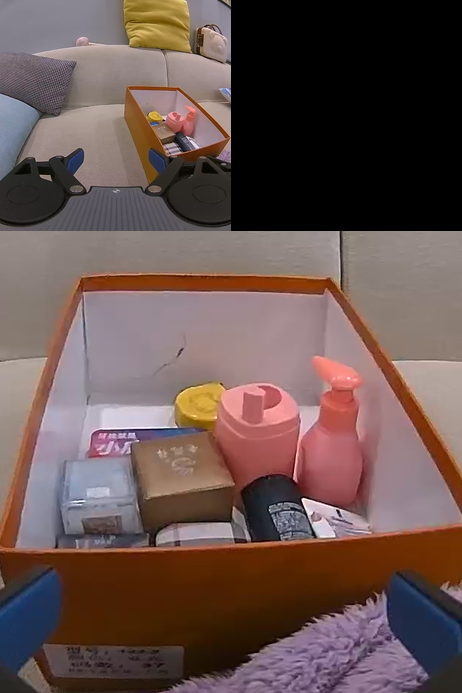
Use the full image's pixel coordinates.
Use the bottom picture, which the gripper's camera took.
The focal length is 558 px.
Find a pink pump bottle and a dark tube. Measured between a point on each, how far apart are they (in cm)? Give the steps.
Pink pump bottle: at (331, 438), depth ≈ 31.7 cm
Dark tube: at (277, 510), depth ≈ 29.8 cm
Offset in the image plane ≈ 5.1 cm
Depth offset = 31.7 − 29.8 = 1.9 cm
Straight-line distance = √(offset in the image plane² + depth offset²) = √(5.1² + 1.9²) = 5.4 cm
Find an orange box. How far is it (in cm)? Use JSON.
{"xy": [235, 580], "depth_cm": 19.4}
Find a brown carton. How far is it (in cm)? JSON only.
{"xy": [181, 480], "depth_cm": 30.9}
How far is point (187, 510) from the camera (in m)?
0.308
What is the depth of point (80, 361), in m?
0.387
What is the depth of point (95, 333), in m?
0.408
